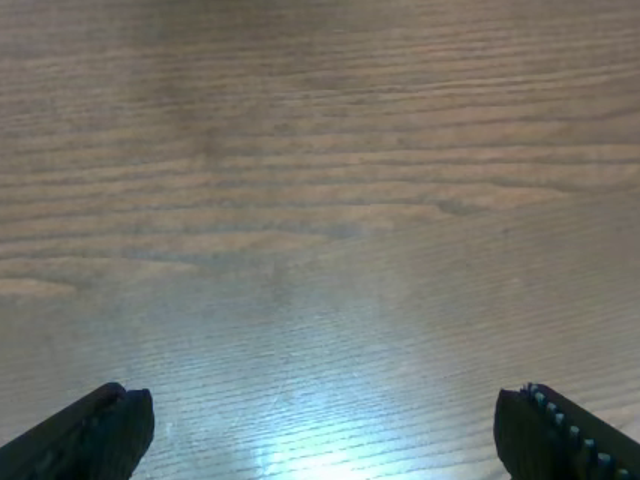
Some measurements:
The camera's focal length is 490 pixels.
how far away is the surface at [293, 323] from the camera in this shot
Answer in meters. 0.323m
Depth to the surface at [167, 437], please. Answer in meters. 0.310m
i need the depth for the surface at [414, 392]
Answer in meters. 0.338m
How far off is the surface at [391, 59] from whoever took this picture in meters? 0.331m
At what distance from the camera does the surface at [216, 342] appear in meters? 0.314m
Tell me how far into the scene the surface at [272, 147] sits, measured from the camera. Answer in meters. 0.318m
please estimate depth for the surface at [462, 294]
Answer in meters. 0.343m
